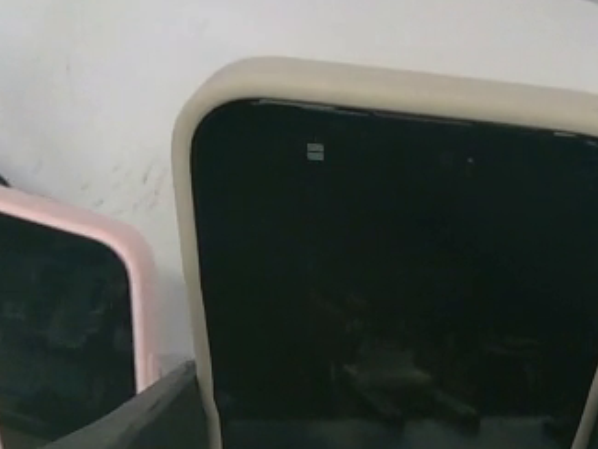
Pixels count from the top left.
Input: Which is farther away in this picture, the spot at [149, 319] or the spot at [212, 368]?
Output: The spot at [149, 319]
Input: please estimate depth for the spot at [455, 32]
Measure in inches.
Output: 18.7 in
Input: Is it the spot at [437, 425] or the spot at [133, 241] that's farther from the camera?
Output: The spot at [133, 241]
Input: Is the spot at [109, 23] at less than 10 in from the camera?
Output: No
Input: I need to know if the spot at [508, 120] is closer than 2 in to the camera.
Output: No
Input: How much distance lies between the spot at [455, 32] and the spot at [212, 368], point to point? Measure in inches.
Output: 15.6 in
